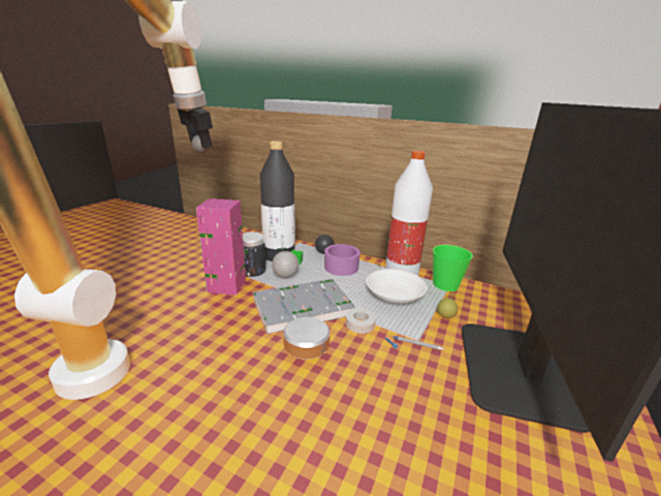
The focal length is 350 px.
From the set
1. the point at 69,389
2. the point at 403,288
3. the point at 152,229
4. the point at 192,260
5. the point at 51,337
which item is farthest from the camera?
the point at 152,229

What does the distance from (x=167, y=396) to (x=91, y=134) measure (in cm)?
118.1

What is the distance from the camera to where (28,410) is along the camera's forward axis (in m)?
0.495

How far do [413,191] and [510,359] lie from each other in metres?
0.392

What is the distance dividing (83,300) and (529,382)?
2.247 feet

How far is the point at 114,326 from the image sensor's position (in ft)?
2.211

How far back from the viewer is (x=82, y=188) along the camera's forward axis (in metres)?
1.292

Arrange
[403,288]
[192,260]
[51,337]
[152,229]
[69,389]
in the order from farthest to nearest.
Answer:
[152,229] → [192,260] → [403,288] → [51,337] → [69,389]

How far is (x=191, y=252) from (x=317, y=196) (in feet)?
1.940

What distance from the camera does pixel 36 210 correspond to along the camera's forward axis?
40.9 centimetres

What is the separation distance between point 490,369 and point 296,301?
0.387 meters

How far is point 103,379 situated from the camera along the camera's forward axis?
520 mm

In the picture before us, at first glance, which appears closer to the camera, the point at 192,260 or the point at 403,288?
the point at 403,288

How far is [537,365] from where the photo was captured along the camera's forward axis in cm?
56.0

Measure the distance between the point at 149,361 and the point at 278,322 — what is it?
22.8 centimetres

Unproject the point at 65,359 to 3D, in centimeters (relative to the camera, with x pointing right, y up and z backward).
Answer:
(-39.1, -16.4, -51.0)

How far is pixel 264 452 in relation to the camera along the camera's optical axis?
0.452 meters

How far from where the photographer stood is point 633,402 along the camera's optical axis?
30.4 cm

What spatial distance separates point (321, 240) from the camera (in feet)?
3.186

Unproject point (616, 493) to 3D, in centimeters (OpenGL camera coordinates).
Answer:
(34.7, -29.8, -42.1)

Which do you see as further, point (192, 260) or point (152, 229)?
point (152, 229)

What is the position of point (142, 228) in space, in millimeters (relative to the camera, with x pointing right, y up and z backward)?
(-616, 62, -1130)
